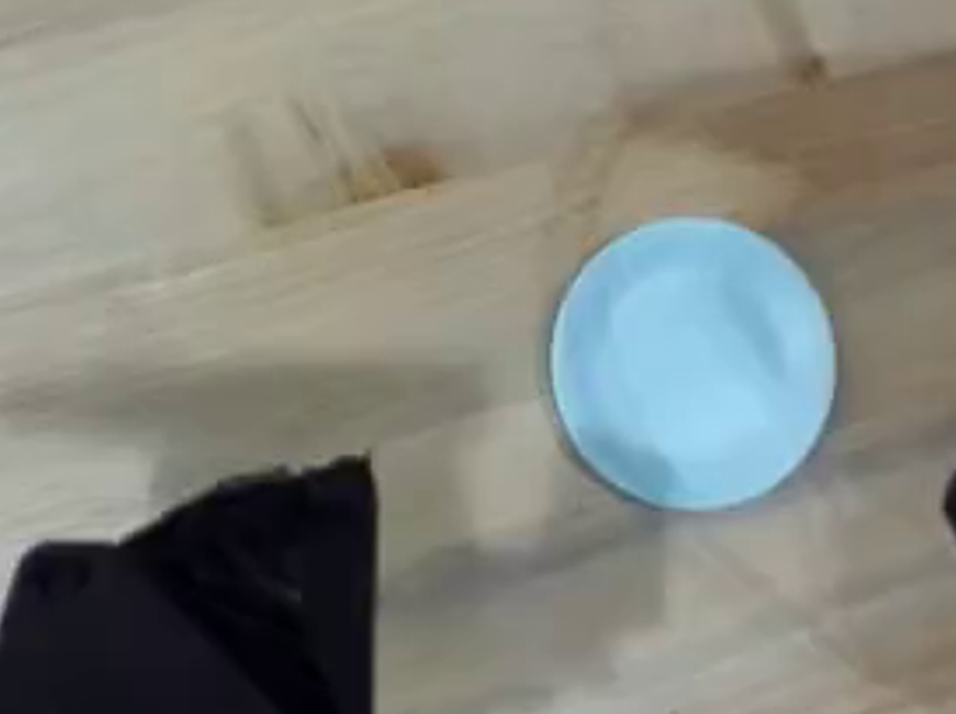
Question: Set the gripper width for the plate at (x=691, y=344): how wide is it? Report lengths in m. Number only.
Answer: 0.114

